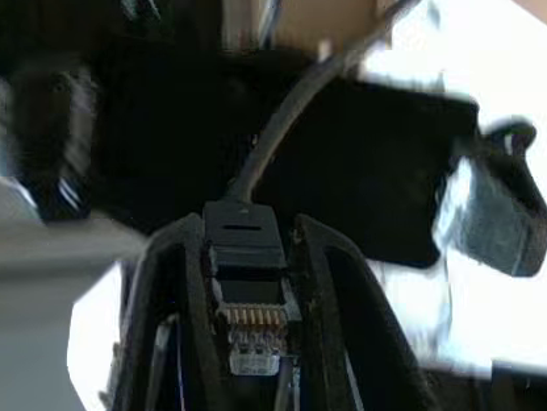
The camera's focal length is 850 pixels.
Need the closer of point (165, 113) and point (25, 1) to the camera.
Point (165, 113).
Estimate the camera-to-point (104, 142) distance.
9.6 inches.
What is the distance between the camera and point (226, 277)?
4.6 inches.
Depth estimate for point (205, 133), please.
9.5 inches.
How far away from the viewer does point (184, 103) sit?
9.5 inches.
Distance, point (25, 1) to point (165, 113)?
95.8 inches.
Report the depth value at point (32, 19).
99.6 inches.
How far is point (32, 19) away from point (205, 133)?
96.5 inches.
